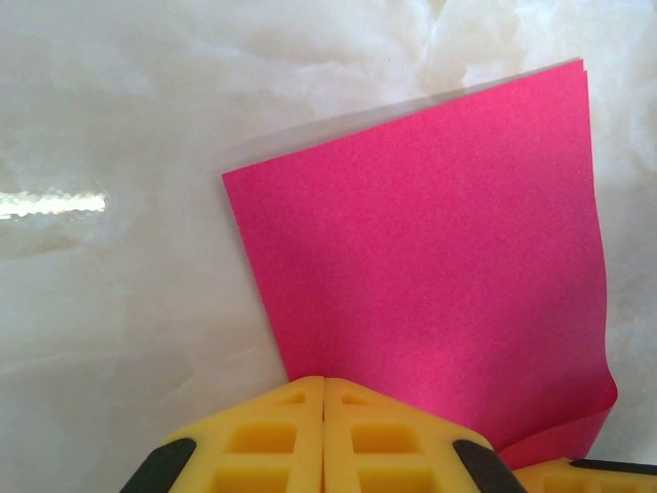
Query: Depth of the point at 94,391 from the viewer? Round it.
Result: 8 centimetres
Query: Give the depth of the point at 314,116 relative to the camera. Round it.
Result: 8 centimetres
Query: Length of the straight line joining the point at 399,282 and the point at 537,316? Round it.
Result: 5 centimetres
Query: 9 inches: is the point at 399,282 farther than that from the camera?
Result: Nope
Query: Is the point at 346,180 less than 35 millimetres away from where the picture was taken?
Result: Nope
